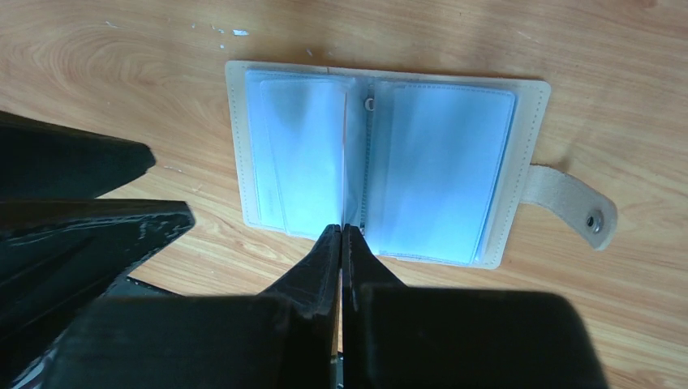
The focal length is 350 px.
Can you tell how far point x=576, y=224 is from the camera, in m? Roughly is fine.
It's about 0.16 m away.
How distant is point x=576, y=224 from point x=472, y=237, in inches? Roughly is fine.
approx 2 in
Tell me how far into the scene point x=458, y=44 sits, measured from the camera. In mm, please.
About 158 mm.
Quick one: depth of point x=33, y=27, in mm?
It's 206 mm away.
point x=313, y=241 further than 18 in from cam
Nope.
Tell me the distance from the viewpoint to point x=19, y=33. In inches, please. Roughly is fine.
That's 8 in.
